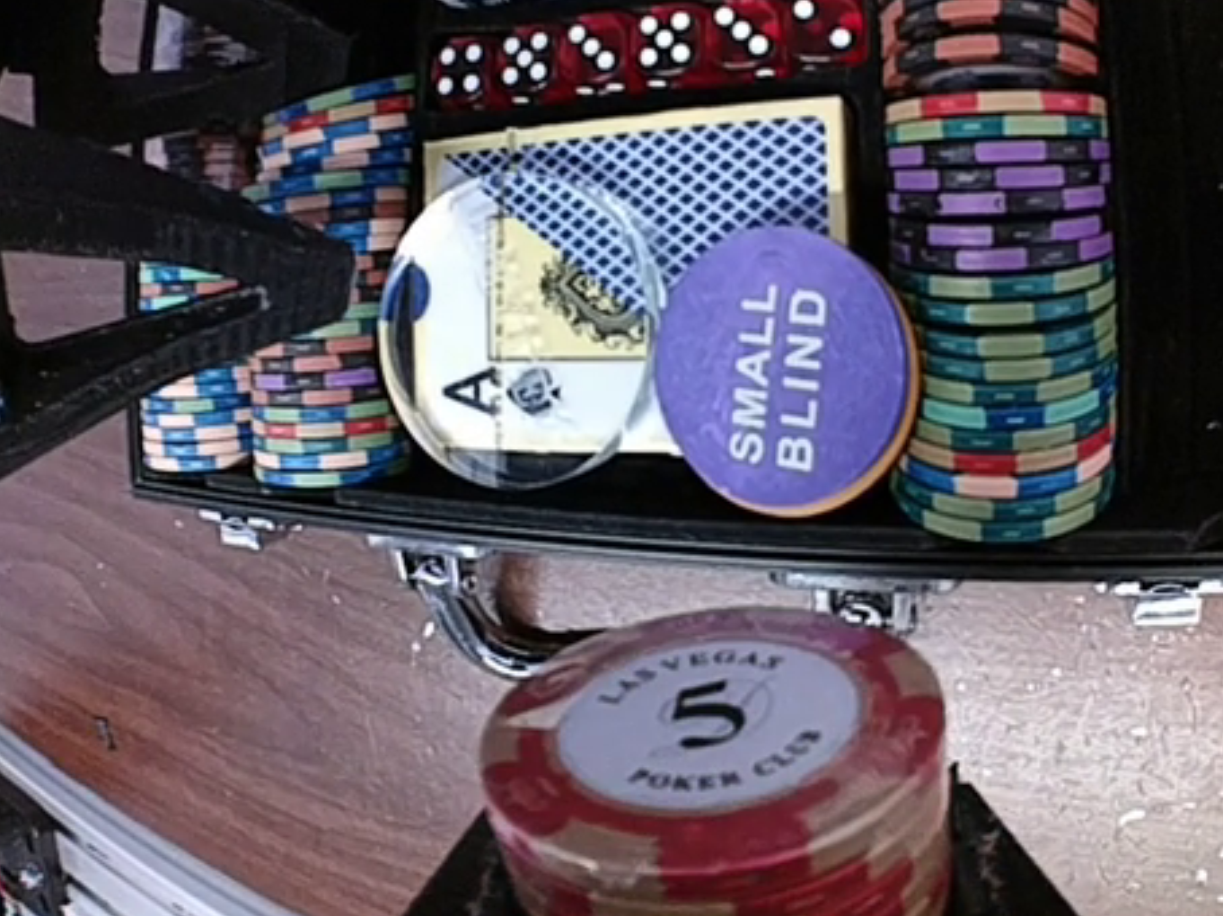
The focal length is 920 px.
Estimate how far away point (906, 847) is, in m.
0.06
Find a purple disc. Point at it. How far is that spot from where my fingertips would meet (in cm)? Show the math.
Where the fingertips would meet: at (740, 831), depth: about 9.2 cm
Purple disc: at (785, 340), depth: about 14.9 cm
Ahead = object depth - fingertip depth = 14.9 - 9.2 = 5.7 cm
Right of the fingertips: about 0.8 cm
Down from the fingertips: about -5.5 cm
Straight-line distance = sqrt(ahead^2 + right^2 + down^2) = sqrt(5.7^2 + 0.8^2 + (-5.5)^2) = 8.0 cm
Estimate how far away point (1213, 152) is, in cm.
15.9
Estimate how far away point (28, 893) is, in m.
0.29
